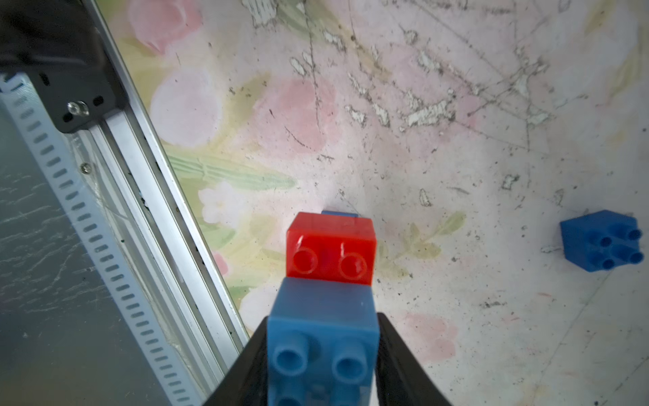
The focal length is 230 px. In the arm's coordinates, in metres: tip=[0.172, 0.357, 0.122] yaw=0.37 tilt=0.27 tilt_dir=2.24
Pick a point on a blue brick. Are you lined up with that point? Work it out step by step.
Blue brick: pixel (323, 322)
Where the gripper would land: (322, 328)
Gap right in the picture: about 0.002 m
Gap up in the picture: about 0.022 m
Picture right, in the arm's axes = (cos(yaw), sin(yaw)) = (cos(0.37), sin(0.37)) = (0.932, 0.362)
Picture up, in the arm's axes = (-sin(yaw), cos(yaw)) = (-0.362, 0.932)
Move = gap right * picture right + gap up * picture up = 0.002 * (0.932, 0.362) + 0.022 * (-0.362, 0.932) = (-0.006, 0.021) m
Goal = tip + move = (0.172, 0.357) + (-0.006, 0.021) = (0.166, 0.378) m
Distance to move = sqrt((-0.006)^2 + 0.021^2) = 0.022 m
Lined up (within 0.02 m)? 0.022 >= 0.02, so no
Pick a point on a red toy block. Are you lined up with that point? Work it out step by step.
Red toy block: pixel (330, 243)
Where the gripper would land: (322, 328)
Gap right in the picture: about 0.003 m
Gap up in the picture: about 0.038 m
Picture right, in the arm's axes = (cos(yaw), sin(yaw)) = (cos(0.37), sin(0.37)) = (0.932, 0.362)
Picture up, in the arm's axes = (-sin(yaw), cos(yaw)) = (-0.362, 0.932)
Move = gap right * picture right + gap up * picture up = 0.003 * (0.932, 0.362) + 0.038 * (-0.362, 0.932) = (-0.011, 0.037) m
Goal = tip + move = (0.172, 0.357) + (-0.011, 0.037) = (0.161, 0.394) m
Distance to move = sqrt((-0.011)^2 + 0.037^2) = 0.039 m
Lined up (within 0.02 m)? 0.039 >= 0.02, so no
